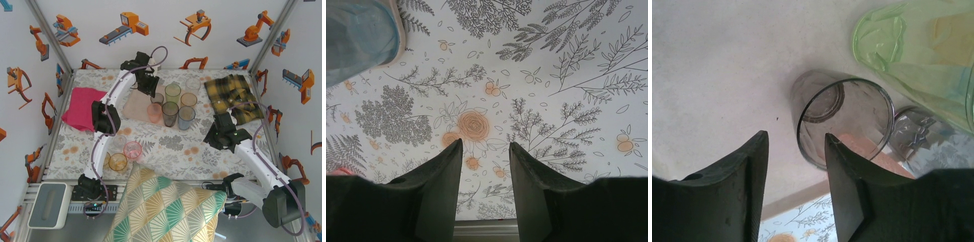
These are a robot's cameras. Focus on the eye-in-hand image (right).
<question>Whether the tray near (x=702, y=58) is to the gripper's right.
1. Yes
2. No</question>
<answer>2.</answer>
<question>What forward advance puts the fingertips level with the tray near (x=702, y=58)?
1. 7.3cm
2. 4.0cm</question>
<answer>1.</answer>
